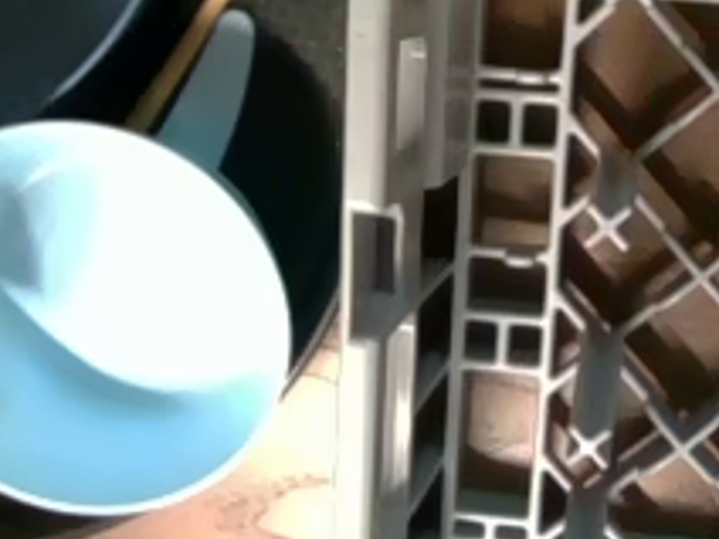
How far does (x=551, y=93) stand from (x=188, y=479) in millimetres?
156

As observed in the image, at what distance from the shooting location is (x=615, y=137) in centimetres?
32.3

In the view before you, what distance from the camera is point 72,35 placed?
36.0 centimetres

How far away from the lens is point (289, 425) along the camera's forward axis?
37.9 centimetres

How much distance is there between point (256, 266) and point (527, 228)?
3.23 inches

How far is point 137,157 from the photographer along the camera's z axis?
323 mm

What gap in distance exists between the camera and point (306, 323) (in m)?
0.350

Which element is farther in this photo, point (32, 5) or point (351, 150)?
point (32, 5)

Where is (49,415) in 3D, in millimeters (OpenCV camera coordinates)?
(-96, 46, 358)

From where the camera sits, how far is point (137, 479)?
345 mm

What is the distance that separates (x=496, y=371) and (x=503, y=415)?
0.95 inches

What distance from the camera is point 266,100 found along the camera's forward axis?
0.347m

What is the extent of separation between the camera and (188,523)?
1.310ft

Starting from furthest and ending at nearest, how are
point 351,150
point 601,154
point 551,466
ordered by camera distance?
1. point 551,466
2. point 601,154
3. point 351,150

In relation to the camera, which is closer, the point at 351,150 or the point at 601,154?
the point at 351,150

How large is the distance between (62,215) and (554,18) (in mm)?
163

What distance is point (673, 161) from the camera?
0.319 metres

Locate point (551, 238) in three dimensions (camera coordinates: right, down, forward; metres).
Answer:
(0.058, -0.009, 0.324)

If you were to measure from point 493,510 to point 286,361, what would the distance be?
3.38 inches

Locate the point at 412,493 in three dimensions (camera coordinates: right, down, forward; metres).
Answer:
(0.016, 0.065, 0.319)

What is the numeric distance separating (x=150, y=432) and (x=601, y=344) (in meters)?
0.144

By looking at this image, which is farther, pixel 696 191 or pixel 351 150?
pixel 696 191

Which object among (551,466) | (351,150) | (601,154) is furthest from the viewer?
(551,466)
